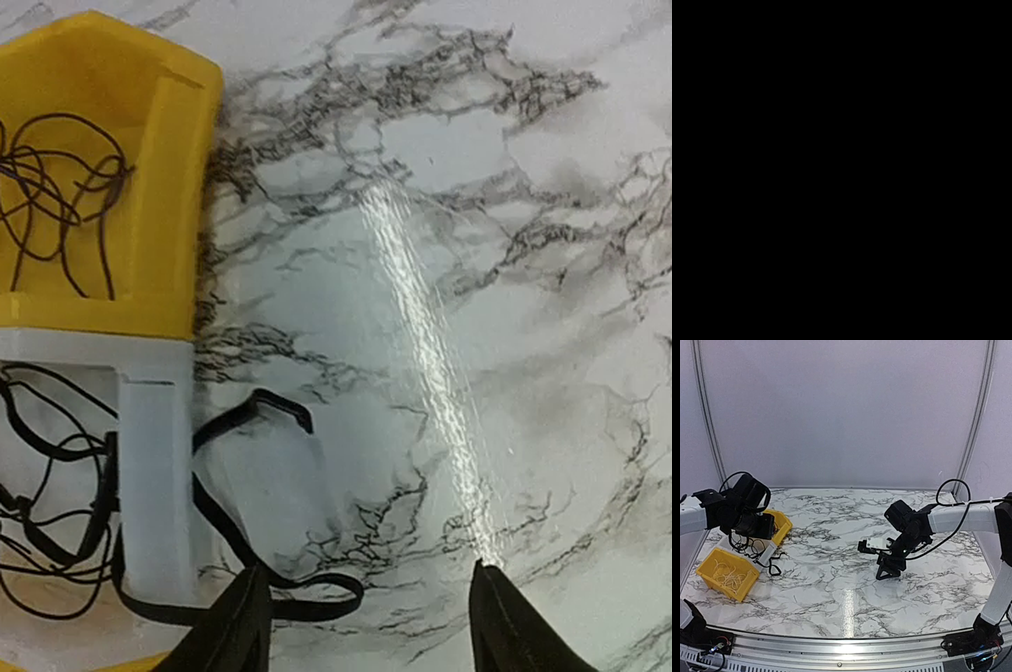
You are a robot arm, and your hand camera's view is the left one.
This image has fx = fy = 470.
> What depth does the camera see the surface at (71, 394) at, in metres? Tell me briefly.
The depth of the surface at (71, 394) is 0.199 metres.
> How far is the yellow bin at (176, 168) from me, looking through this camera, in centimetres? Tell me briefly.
The estimated depth of the yellow bin at (176, 168) from the camera is 16.6 centimetres.
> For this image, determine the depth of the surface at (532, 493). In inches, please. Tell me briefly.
Seen from the camera, the surface at (532, 493) lies at a depth of 7.0 inches.
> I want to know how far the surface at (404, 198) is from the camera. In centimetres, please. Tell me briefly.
The distance from the camera to the surface at (404, 198) is 19.6 centimetres.
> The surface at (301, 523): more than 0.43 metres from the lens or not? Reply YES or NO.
NO.
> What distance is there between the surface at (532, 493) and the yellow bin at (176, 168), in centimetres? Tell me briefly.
The estimated distance from the yellow bin at (176, 168) to the surface at (532, 493) is 19.3 centimetres.
